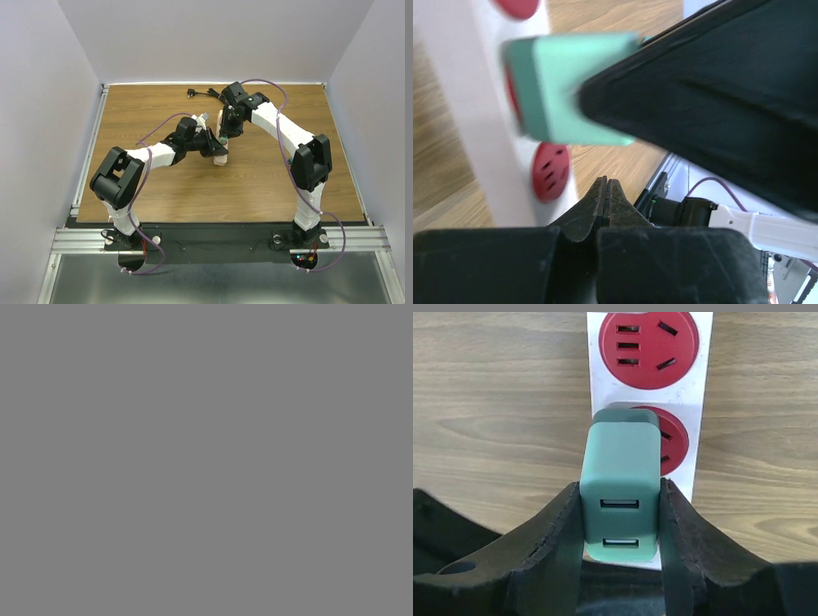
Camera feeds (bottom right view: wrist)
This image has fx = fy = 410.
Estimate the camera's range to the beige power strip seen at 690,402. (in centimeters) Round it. Roughly 16 centimeters
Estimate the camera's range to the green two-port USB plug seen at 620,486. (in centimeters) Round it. Roughly 13 centimeters
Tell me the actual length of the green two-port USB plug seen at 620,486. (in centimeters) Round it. Roughly 5 centimeters
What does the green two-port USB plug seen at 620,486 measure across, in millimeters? Roughly 25 millimeters
